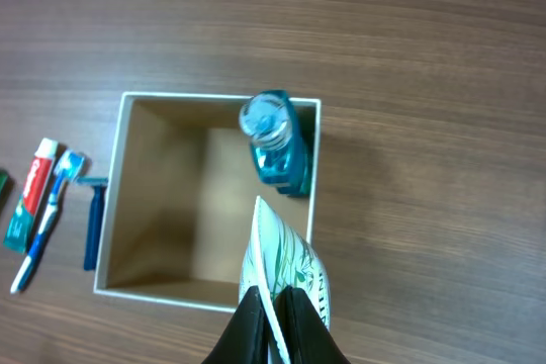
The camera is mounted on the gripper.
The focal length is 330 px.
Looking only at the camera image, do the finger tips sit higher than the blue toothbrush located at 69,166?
No.
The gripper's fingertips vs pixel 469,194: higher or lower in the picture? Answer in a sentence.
The gripper's fingertips are lower in the picture.
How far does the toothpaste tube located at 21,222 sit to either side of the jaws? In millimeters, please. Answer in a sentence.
The left-right offset of the toothpaste tube located at 21,222 with respect to the end effector is 324 mm to the left.
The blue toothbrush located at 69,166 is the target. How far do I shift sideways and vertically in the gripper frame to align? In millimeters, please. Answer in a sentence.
To center the blue toothbrush located at 69,166 on the tool axis, the gripper moves 268 mm to the left and 80 mm down.
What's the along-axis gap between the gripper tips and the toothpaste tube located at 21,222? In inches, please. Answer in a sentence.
Looking down the gripper's axis, the fingertips are behind the toothpaste tube located at 21,222 by 10.6 in.
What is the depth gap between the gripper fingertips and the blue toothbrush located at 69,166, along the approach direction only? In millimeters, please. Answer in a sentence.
Counting only the direction the gripper points, the blue toothbrush located at 69,166 is ahead of the jaw tips by 302 mm.
